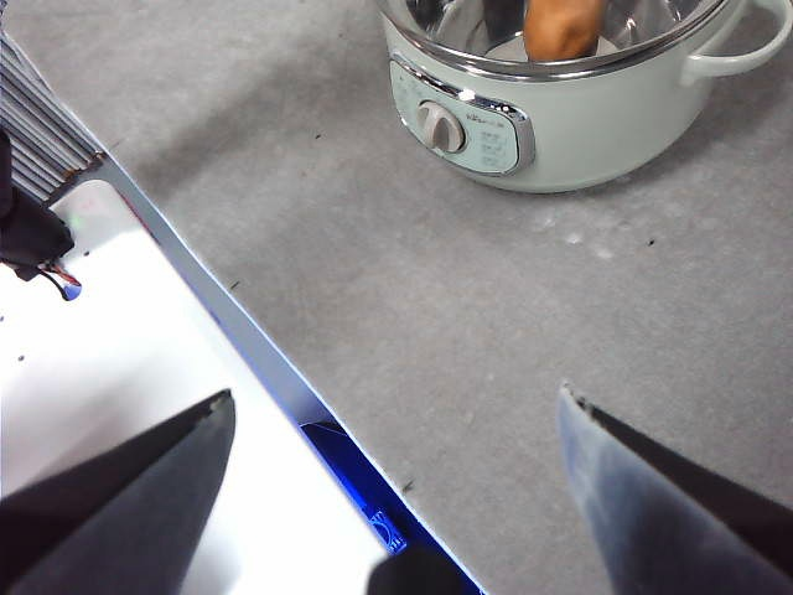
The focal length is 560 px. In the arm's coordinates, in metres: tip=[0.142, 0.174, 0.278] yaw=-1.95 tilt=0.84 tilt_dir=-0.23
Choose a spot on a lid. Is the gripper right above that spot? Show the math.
Lid: pixel (475, 36)
Spot straight below the gripper: (472, 525)
Offset right in the picture ~ 0.024 m
Offset up in the picture ~ 0.381 m
Picture right, in the arm's axes = (cos(yaw), sin(yaw)) = (cos(-1.95), sin(-1.95)) = (-0.370, -0.929)
Picture up, in the arm's axes = (-sin(yaw), cos(yaw)) = (0.929, -0.370)
Move = offset right * picture right + offset up * picture up = 0.024 * (-0.370, -0.929) + 0.381 * (0.929, -0.370) = (0.345, -0.163) m
Target = tip + move = (0.142, 0.174) + (0.345, -0.163) = (0.487, 0.011) m
Distance to move = sqrt(0.345**2 + (-0.163)**2) = 0.382 m
Lined up (within 0.02 m)? 0.382 >= 0.02, so no
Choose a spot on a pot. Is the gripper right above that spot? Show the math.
Pot: pixel (522, 124)
Spot straight below the gripper: (472, 525)
Offset right in the picture ~ 0.048 m
Offset up in the picture ~ 0.226 m
Picture right, in the arm's axes = (cos(yaw), sin(yaw)) = (cos(-1.95), sin(-1.95)) = (-0.370, -0.929)
Picture up, in the arm's axes = (-sin(yaw), cos(yaw)) = (0.929, -0.370)
Move = offset right * picture right + offset up * picture up = 0.048 * (-0.370, -0.929) + 0.226 * (0.929, -0.370) = (0.192, -0.128) m
Target = tip + move = (0.142, 0.174) + (0.192, -0.128) = (0.334, 0.046) m
Distance to move = sqrt(0.192**2 + (-0.128)**2) = 0.231 m
Lined up (within 0.02 m)? 0.231 >= 0.02, so no
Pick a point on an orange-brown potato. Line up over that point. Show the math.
Orange-brown potato: pixel (560, 27)
Spot straight below the gripper: (472, 525)
Offset right in the picture ~ 0.081 m
Offset up in the picture ~ 0.310 m
Picture right, in the arm's axes = (cos(yaw), sin(yaw)) = (cos(-1.95), sin(-1.95)) = (-0.370, -0.929)
Picture up, in the arm's axes = (-sin(yaw), cos(yaw)) = (0.929, -0.370)
Move = offset right * picture right + offset up * picture up = 0.081 * (-0.370, -0.929) + 0.310 * (0.929, -0.370) = (0.258, -0.190) m
Target = tip + move = (0.142, 0.174) + (0.258, -0.190) = (0.400, -0.016) m
Distance to move = sqrt(0.258**2 + (-0.190)**2) = 0.320 m
Lined up before moving (within 0.02 m)? 0.320 >= 0.02, so no
